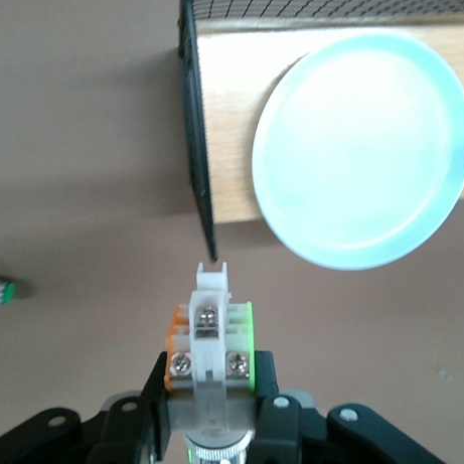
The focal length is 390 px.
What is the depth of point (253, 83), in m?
0.291
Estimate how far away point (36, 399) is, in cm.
52.5
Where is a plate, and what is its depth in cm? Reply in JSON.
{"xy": [363, 141], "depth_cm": 31.6}
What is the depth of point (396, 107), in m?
0.311
